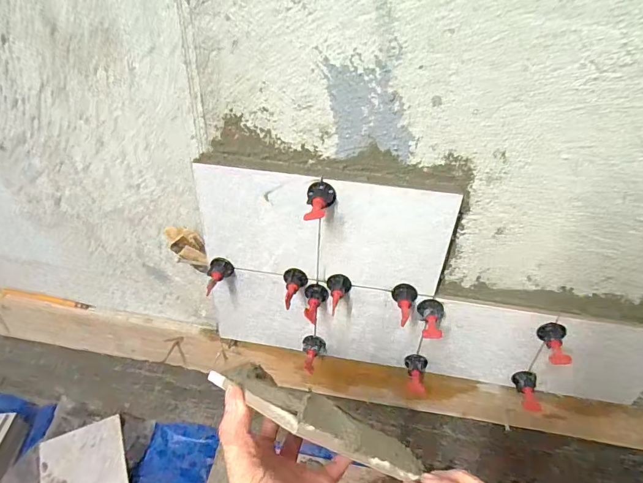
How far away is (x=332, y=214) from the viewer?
460mm

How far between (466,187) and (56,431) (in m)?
0.968

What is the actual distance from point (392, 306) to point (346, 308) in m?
0.061

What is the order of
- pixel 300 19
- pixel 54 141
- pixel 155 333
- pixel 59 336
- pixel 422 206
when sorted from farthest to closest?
pixel 59 336, pixel 155 333, pixel 54 141, pixel 422 206, pixel 300 19

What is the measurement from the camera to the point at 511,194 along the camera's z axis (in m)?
0.434

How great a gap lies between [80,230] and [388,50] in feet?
1.592

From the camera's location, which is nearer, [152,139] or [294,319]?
[152,139]

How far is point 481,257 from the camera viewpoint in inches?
19.24

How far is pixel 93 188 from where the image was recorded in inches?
20.95

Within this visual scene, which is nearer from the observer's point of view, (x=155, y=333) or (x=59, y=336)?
(x=155, y=333)

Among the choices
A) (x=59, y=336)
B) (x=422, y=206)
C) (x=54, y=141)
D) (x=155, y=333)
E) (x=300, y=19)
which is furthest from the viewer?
(x=59, y=336)

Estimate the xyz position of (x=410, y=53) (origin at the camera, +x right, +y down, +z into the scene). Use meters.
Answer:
(0.081, -0.172, 0.369)

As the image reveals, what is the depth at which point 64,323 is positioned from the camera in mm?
708

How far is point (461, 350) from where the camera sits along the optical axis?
0.566 metres

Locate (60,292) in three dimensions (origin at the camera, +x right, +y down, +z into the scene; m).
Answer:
(-0.432, 0.085, 0.669)

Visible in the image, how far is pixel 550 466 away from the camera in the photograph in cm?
74.8

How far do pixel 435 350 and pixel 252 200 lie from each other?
0.331 meters

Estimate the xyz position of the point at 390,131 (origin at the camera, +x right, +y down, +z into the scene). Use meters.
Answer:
(0.071, -0.113, 0.415)

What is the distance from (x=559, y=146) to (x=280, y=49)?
28.7 cm

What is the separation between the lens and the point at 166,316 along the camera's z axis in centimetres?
65.8

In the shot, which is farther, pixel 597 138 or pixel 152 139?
pixel 152 139

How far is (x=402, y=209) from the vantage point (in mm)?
442

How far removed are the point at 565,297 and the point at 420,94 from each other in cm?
31.8
